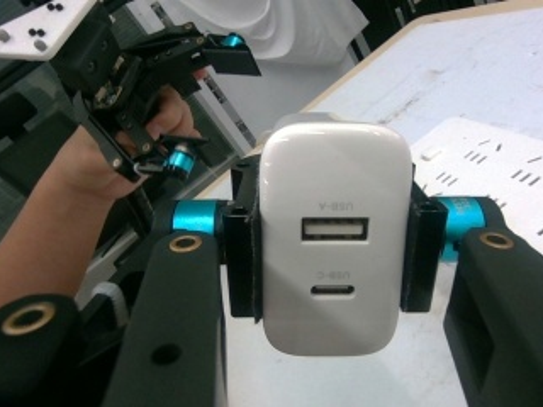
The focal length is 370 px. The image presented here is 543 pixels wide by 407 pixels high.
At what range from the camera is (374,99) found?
485 millimetres

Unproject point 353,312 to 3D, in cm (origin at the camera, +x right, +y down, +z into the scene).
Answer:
(2.1, 2.8, 9.3)

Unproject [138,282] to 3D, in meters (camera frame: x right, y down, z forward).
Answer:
(-0.029, 0.017, 0.081)

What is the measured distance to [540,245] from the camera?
0.176 m

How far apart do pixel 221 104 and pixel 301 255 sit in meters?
1.735

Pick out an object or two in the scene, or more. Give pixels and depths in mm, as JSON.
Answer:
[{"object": "charger", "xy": [333, 233], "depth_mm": 89}]

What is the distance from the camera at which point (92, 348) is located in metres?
0.062

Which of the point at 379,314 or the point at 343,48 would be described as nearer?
the point at 379,314

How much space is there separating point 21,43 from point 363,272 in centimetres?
25.5

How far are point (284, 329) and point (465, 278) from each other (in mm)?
46

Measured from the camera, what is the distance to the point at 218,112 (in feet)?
5.756

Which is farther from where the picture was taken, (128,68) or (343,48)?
(343,48)

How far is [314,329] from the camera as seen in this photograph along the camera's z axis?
0.095m

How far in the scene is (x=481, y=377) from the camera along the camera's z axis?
0.067 metres

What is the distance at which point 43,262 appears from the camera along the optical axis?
379 millimetres

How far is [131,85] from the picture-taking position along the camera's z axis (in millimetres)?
275

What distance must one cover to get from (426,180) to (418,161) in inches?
1.02

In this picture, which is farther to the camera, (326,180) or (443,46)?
(443,46)
